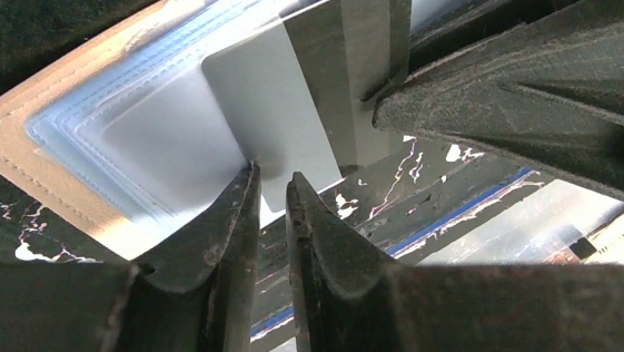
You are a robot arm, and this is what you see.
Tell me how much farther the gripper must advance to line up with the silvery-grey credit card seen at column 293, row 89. 7 mm.
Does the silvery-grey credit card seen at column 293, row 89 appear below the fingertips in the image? No.
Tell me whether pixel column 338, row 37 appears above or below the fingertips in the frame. Above.
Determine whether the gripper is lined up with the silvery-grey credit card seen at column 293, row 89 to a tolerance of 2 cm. No.
